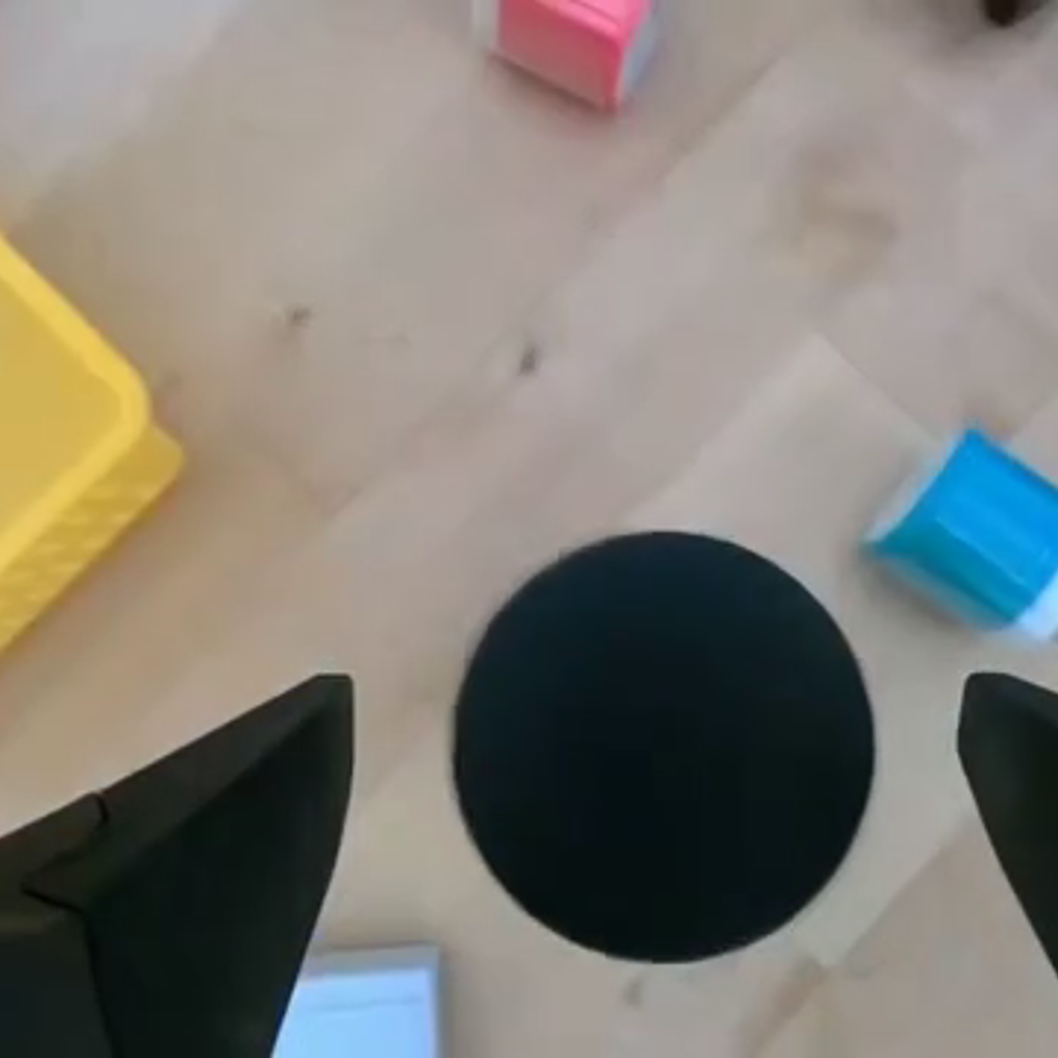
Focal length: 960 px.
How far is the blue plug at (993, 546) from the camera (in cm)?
17.5
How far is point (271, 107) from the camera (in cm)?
21.4
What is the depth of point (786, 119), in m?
0.213
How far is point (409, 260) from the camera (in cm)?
21.0
